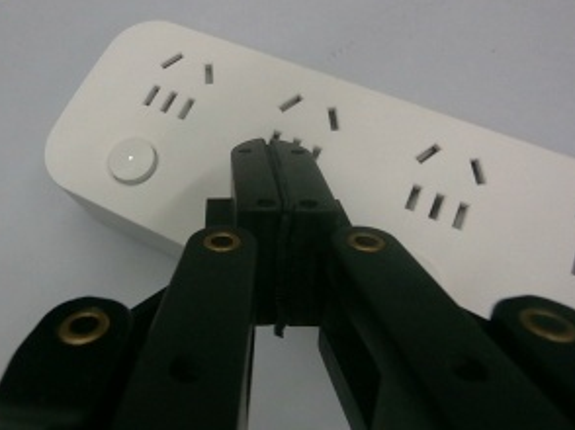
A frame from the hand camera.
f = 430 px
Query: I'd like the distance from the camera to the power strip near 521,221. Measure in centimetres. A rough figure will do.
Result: 11
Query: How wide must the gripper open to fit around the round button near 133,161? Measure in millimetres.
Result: 14
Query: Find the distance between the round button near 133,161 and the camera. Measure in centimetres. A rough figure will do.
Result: 13
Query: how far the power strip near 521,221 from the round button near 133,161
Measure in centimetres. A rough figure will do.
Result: 11
